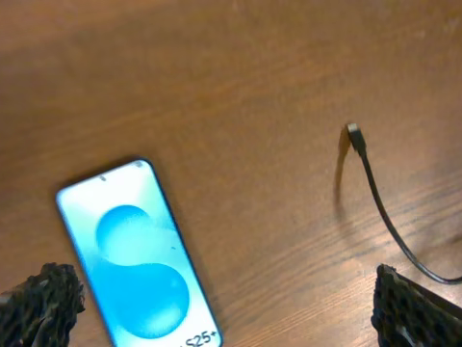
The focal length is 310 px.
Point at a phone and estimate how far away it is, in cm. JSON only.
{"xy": [156, 312], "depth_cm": 23.3}
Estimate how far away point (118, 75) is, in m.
0.255
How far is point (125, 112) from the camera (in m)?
0.253
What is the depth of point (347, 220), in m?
0.272
